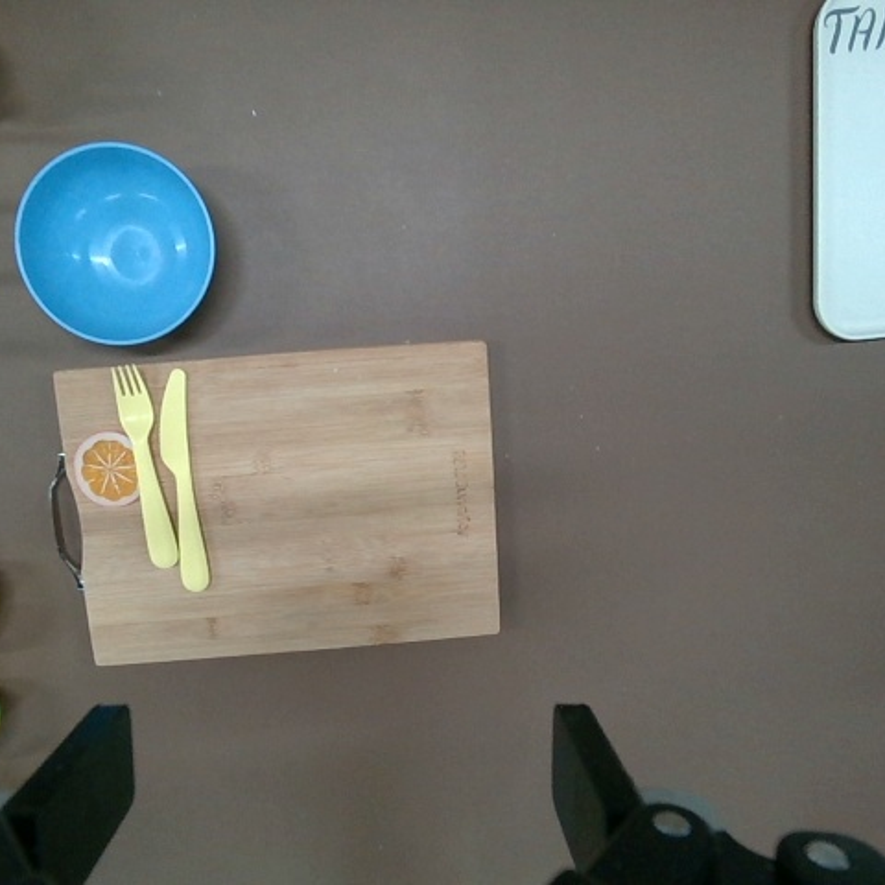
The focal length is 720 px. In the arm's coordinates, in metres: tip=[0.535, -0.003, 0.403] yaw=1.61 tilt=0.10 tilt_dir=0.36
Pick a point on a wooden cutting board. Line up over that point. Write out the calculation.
Wooden cutting board: pixel (343, 461)
Spot straight below the gripper: (359, 438)
Gap right in the image ≈ -0.013 m
Gap up in the image ≈ -0.019 m
Image right, in the arm's axes = (cos(yaw), sin(yaw)) = (cos(1.61), sin(1.61)) = (-0.039, 0.999)
Image up, in the arm's axes = (-sin(yaw), cos(yaw)) = (-0.999, -0.039)
Move = gap right · image right + gap up · image up = -0.013 · (-0.039, 0.999) + (-0.019) · (-0.999, -0.039) = (0.019, -0.012) m
New position = tip + move = (0.535, -0.003) + (0.019, -0.012) = (0.554, -0.015) m
Length of the move = √(0.019² + (-0.012)²) = 0.022 m
Lined up to begin with (within 0.02 m)? 0.022 ≥ 0.02, so no
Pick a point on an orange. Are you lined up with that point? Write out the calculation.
Orange: pixel (102, 465)
Spot straight below the gripper: (359, 438)
Gap right in the image ≈ -0.197 m
Gap up in the image ≈ -0.015 m
Image right, in the arm's axes = (cos(yaw), sin(yaw)) = (cos(1.61), sin(1.61)) = (-0.039, 0.999)
Image up, in the arm's axes = (-sin(yaw), cos(yaw)) = (-0.999, -0.039)
Move = gap right · image right + gap up · image up = -0.197 · (-0.039, 0.999) + (-0.015) · (-0.999, -0.039) = (0.023, -0.196) m
New position = tip + move = (0.535, -0.003) + (0.023, -0.196) = (0.558, -0.199) m
Length of the move = √(0.023² + (-0.196)²) = 0.197 m
Lined up (within 0.02 m)? 0.197 ≥ 0.02, so no
